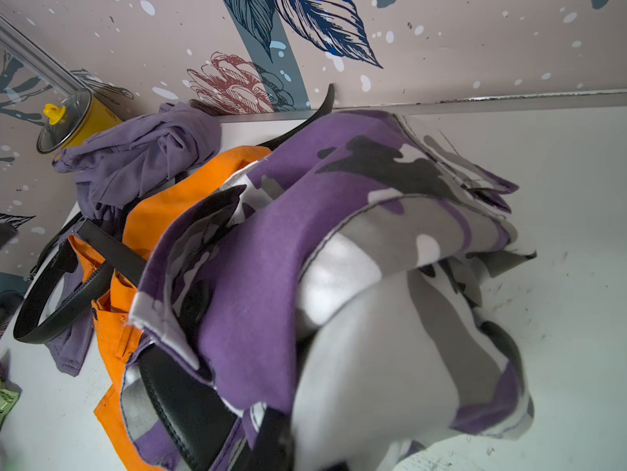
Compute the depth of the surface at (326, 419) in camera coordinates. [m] 0.07 meters
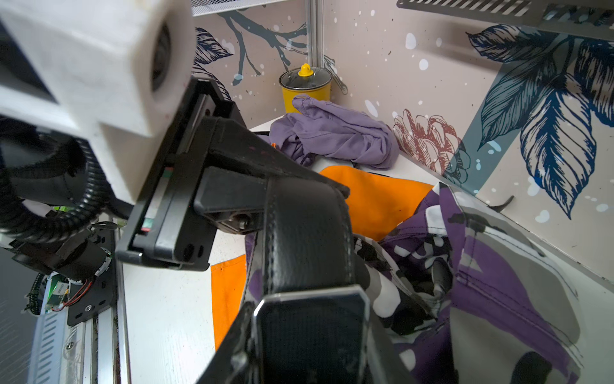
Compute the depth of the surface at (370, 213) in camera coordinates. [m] 0.40 meters
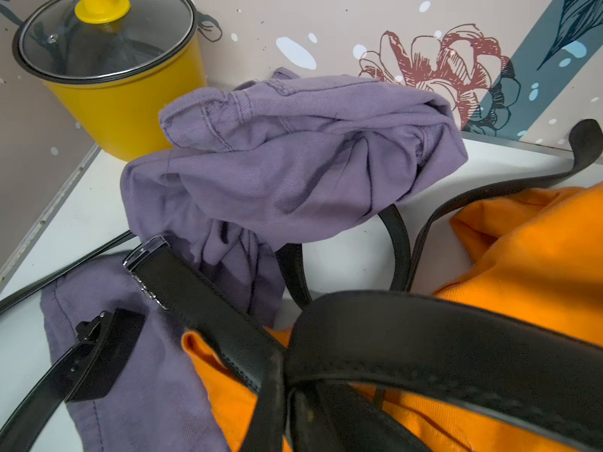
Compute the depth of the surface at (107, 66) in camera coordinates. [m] 0.22 meters
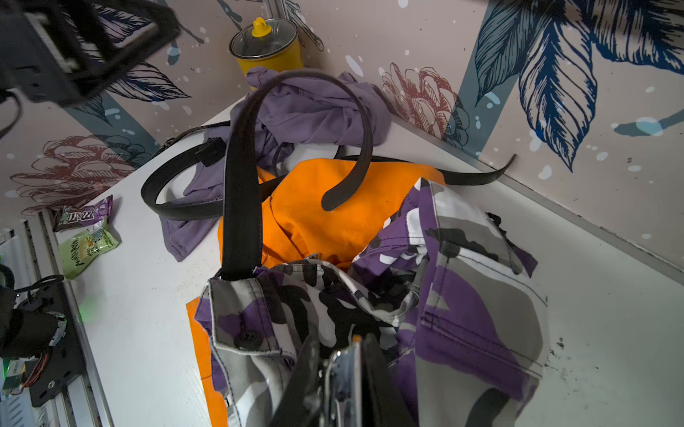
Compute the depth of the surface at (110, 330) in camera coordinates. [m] 0.41 meters
